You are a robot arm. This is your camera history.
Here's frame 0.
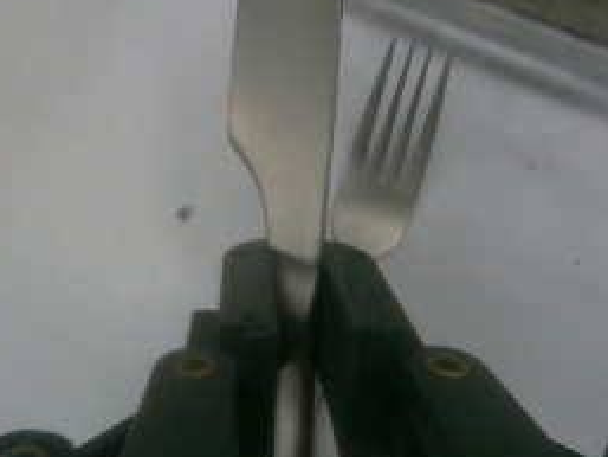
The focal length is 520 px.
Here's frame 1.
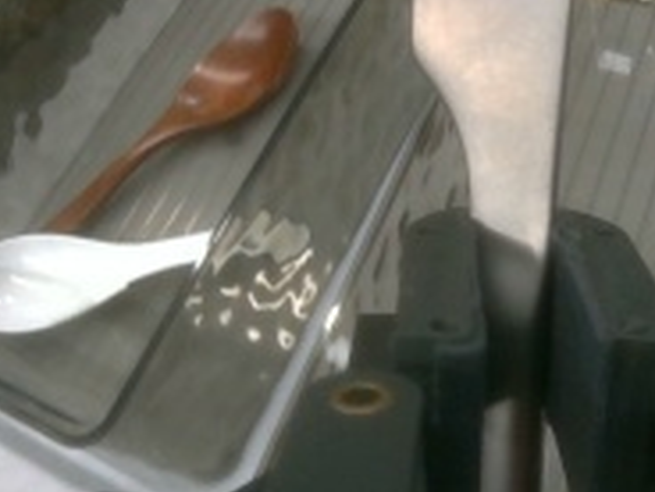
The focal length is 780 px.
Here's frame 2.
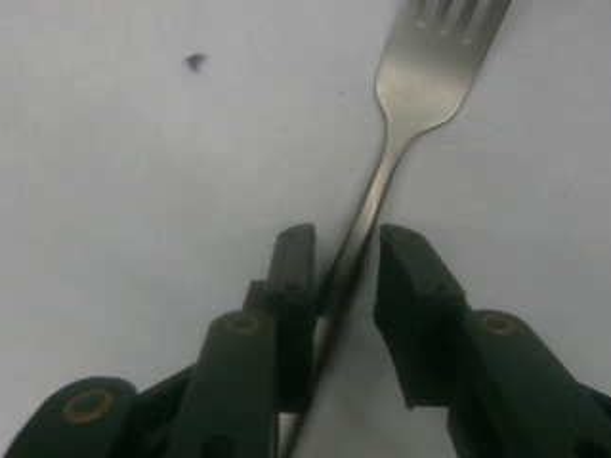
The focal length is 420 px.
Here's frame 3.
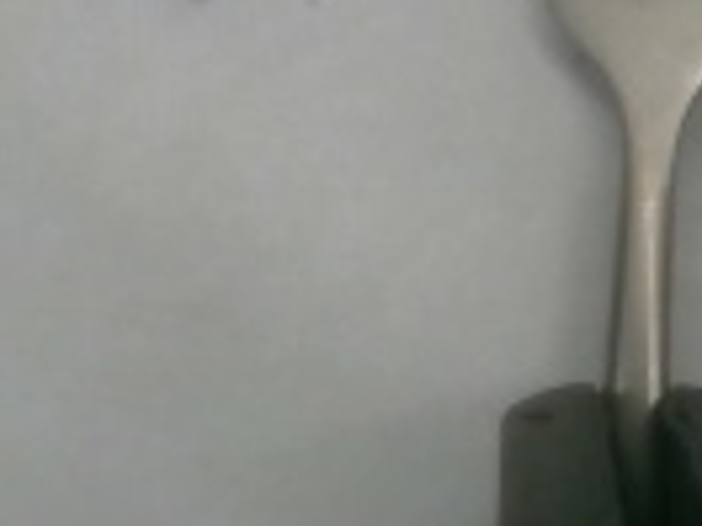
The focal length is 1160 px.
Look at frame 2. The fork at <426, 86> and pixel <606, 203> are 55 mm apart.
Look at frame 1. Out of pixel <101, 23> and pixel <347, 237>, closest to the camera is pixel <347, 237>.
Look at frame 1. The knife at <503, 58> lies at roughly 90 mm from the camera.
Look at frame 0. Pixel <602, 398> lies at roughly 150 mm from the camera.
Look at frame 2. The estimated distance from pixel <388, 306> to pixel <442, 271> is 15 mm.
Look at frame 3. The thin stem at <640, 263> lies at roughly 102 mm from the camera.
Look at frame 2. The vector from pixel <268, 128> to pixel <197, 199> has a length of 28 mm.
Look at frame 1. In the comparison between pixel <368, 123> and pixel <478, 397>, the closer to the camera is pixel <478, 397>.
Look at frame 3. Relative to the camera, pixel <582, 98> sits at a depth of 114 mm.
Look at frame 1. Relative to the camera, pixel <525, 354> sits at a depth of 90 mm.
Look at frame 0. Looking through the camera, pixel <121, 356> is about 158 mm away.
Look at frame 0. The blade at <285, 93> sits 94 mm from the camera.
